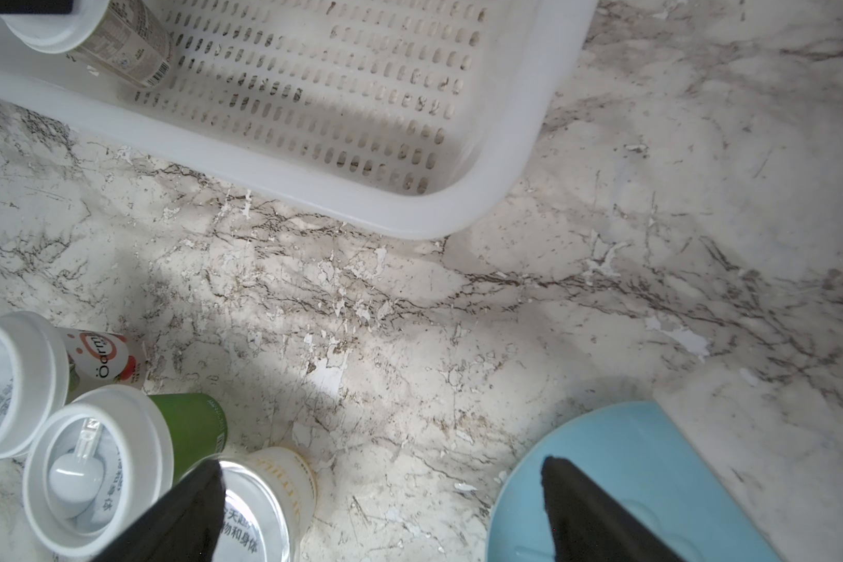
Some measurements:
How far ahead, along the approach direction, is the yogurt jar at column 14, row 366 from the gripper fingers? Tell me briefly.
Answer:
Estimated 0.075 m.
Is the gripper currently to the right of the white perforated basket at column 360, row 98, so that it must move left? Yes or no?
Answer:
Yes.
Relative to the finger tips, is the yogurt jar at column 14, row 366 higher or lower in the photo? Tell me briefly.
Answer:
In the photo, the yogurt jar at column 14, row 366 appears higher than the finger tips.
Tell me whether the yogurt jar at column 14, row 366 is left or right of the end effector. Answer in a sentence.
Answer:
Pretty sure it's left.
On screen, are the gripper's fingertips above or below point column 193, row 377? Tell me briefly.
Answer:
The gripper's fingertips appear below point column 193, row 377 in the picture.
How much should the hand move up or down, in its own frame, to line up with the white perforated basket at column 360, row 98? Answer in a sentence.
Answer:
It's 0.088 m up in the gripper's frame.
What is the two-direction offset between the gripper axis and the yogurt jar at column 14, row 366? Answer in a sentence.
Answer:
Move 0.181 m left and 0.024 m down.
